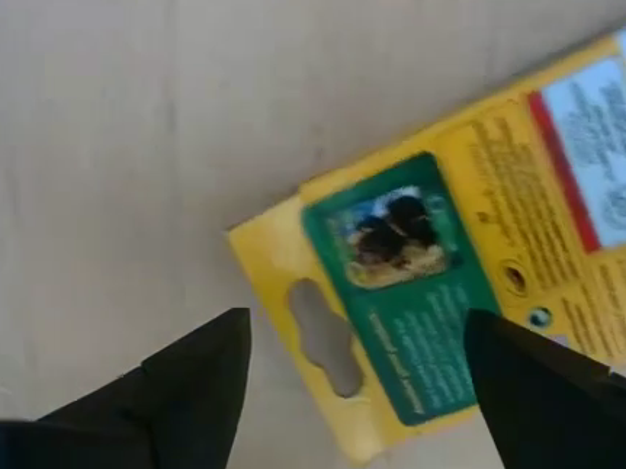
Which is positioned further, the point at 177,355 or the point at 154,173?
the point at 154,173

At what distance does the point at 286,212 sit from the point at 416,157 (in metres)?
0.03

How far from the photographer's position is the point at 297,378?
0.430 ft

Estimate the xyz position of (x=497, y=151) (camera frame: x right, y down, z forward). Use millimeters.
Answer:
(41, -18, 104)

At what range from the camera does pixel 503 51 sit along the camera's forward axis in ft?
0.35

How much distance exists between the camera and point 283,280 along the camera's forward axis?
0.398 ft

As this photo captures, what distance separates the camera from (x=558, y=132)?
0.330ft

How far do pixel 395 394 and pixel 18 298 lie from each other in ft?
0.37

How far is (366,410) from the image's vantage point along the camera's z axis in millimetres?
127

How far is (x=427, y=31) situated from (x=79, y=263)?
109 millimetres

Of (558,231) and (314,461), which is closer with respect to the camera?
(558,231)

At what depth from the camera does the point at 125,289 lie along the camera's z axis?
5.18 inches

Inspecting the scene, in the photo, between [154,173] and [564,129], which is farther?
[154,173]

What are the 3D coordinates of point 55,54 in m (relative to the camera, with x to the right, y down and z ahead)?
(-0.065, -0.045, 0.119)

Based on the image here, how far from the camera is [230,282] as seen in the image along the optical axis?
0.13 metres

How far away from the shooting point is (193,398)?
69mm

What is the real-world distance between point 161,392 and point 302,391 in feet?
0.24
